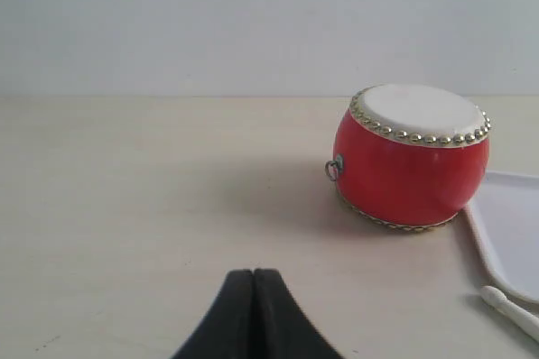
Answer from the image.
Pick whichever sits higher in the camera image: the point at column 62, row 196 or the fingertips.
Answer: The point at column 62, row 196 is higher in the camera image.
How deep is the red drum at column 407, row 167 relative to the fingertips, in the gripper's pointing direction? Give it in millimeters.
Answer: 256 mm ahead.
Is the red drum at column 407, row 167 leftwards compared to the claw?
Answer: No
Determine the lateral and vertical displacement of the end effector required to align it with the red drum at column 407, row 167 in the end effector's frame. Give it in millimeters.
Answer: Go 132 mm right and 47 mm down.
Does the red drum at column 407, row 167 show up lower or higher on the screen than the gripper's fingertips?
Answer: The red drum at column 407, row 167 is higher in the picture.
